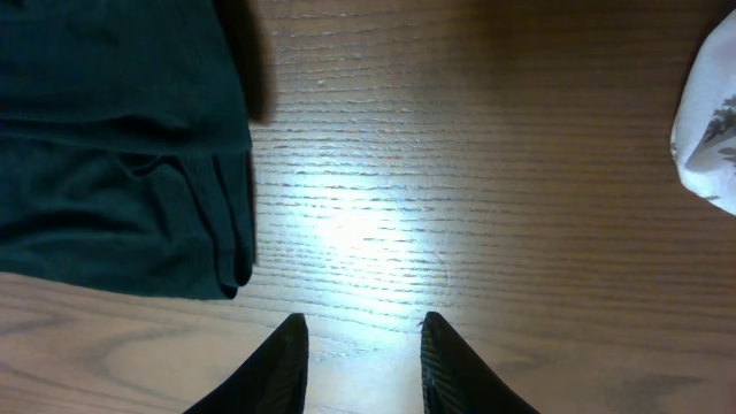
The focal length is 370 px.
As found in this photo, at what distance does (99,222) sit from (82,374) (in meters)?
0.142

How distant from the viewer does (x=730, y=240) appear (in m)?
0.151

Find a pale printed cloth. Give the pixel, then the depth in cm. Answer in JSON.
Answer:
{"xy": [707, 115], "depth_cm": 12.6}

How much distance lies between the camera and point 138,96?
158 mm

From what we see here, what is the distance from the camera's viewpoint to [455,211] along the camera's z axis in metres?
0.162

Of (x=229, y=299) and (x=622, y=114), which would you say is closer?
(x=622, y=114)

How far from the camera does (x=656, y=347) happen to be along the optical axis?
18.0 centimetres

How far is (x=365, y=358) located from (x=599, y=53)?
18.1 centimetres

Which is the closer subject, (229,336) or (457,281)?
(457,281)

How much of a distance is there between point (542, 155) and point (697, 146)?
0.048 metres

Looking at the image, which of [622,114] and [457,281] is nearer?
[622,114]

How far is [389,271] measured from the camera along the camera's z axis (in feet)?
0.596

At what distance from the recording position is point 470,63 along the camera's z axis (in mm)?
135

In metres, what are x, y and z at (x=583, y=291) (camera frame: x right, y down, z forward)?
(0.101, 0.040, 0.172)

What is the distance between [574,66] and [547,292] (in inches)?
3.98

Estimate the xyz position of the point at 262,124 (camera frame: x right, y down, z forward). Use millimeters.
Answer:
(-43, -34, 157)

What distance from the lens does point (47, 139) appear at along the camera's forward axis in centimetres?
17.2

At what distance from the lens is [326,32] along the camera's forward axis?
0.137 meters
